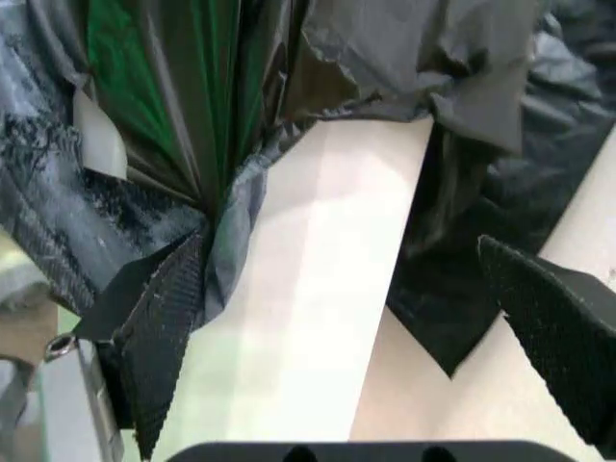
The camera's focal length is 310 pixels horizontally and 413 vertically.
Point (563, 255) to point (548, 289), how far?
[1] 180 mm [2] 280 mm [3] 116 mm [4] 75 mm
[2]
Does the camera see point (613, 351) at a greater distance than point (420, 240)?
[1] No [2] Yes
[1]
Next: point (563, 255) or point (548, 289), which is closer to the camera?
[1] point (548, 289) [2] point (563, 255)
[1]
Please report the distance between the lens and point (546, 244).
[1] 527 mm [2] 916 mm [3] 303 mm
[3]
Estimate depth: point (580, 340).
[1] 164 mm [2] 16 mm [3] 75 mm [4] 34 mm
[3]
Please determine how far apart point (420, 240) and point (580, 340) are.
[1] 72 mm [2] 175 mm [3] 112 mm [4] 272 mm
[4]
